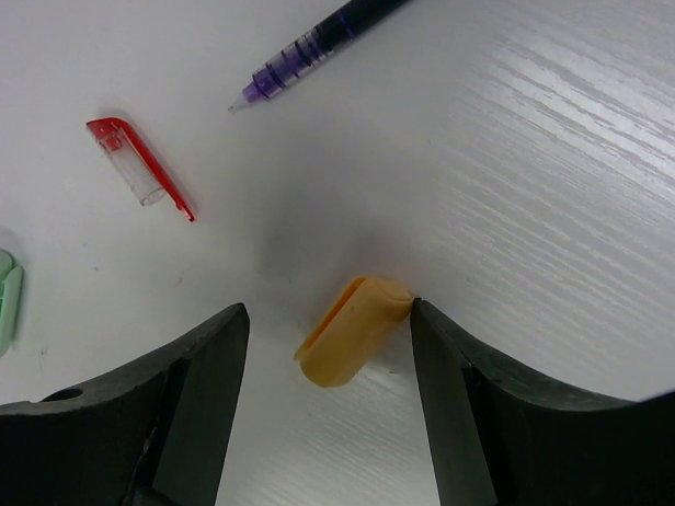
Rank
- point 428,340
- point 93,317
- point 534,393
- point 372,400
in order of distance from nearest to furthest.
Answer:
point 534,393 → point 428,340 → point 372,400 → point 93,317

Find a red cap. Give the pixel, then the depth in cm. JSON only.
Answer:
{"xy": [138, 165], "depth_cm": 16.0}

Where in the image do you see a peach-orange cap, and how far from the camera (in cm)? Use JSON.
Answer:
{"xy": [353, 330], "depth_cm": 14.5}

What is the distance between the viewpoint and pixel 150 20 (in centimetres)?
14.9

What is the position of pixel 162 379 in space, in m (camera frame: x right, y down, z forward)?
(-0.034, 0.025, 0.084)

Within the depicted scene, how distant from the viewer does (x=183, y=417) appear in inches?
3.54

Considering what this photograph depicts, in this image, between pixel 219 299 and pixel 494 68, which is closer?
pixel 494 68

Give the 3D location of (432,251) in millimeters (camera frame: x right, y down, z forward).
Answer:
(32, -1, 145)

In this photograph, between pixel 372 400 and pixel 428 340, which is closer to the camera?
pixel 428 340

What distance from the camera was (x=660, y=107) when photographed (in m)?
0.121

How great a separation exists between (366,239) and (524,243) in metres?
0.051

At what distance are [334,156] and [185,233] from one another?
6.5 cm

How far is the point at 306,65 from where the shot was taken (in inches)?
5.39

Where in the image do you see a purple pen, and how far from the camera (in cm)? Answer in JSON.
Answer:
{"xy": [319, 45], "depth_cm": 13.3}

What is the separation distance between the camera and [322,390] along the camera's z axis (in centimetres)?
16.6

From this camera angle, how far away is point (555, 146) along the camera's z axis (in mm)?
129

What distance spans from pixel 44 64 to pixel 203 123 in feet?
0.221

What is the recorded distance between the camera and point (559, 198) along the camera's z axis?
0.434ft

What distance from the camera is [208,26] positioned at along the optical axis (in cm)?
14.5
